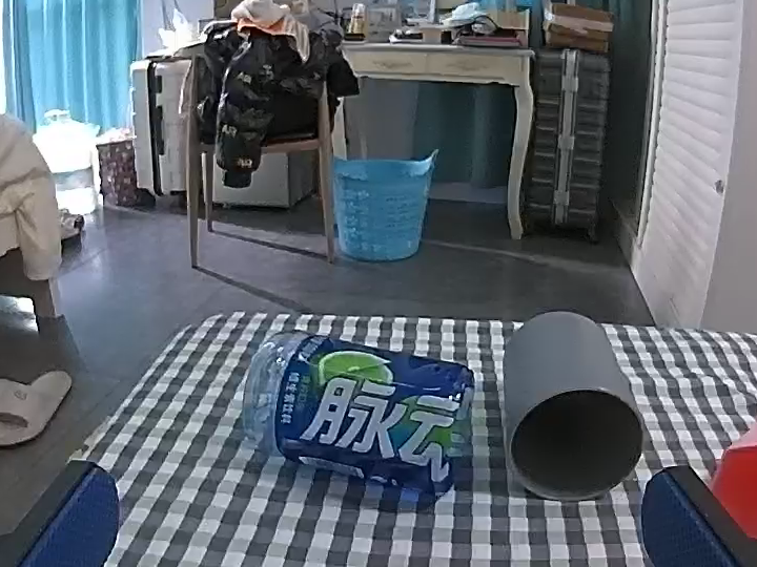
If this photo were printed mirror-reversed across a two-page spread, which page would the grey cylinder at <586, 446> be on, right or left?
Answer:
left
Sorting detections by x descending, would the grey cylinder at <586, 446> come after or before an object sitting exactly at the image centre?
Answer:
before
